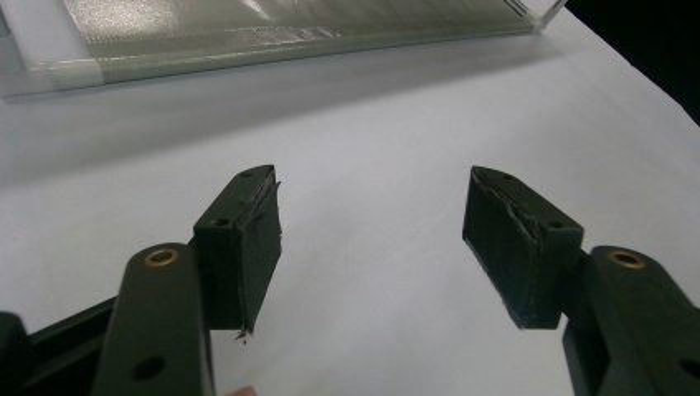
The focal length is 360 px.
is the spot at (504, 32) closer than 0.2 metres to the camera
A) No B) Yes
A
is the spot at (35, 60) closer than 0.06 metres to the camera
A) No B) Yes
A
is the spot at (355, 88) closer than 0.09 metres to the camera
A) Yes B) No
B
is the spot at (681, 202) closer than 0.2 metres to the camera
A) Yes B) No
B
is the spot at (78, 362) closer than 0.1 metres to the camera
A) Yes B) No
A
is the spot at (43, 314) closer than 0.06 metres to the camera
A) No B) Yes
A
